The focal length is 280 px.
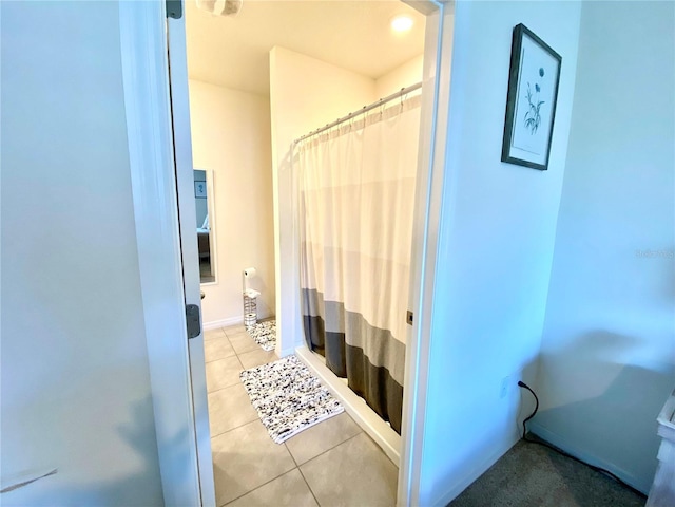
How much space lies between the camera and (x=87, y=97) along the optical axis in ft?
1.57

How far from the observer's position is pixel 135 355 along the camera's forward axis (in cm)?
58

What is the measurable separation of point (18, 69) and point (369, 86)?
262cm

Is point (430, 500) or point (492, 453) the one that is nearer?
point (430, 500)

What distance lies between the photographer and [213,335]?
2.80 meters

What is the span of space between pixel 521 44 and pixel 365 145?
824 millimetres

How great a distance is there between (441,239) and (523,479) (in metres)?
1.39

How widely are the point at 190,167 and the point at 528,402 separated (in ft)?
6.77

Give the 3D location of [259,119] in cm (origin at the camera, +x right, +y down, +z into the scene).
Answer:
(-82, -142, 293)

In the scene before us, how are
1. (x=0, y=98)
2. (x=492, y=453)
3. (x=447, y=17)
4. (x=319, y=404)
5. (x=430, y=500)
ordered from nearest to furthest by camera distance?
(x=0, y=98) → (x=447, y=17) → (x=430, y=500) → (x=492, y=453) → (x=319, y=404)

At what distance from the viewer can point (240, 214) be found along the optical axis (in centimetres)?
295

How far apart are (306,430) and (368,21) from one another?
2552 mm

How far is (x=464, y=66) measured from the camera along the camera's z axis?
894 mm

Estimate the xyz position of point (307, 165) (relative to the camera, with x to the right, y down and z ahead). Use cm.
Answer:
(-24, -69, 216)

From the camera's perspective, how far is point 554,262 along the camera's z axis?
1502mm

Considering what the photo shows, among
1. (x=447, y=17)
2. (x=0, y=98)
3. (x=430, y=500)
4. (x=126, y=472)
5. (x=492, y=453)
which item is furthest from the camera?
(x=492, y=453)

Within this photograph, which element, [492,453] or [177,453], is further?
[492,453]

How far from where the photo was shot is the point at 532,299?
1443 mm

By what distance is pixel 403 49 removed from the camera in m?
2.06

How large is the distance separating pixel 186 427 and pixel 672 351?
1894 mm

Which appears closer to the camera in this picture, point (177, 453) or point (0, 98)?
point (0, 98)

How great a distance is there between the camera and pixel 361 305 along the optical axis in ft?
5.84

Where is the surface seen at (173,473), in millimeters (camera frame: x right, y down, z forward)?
(-397, 533, 668)
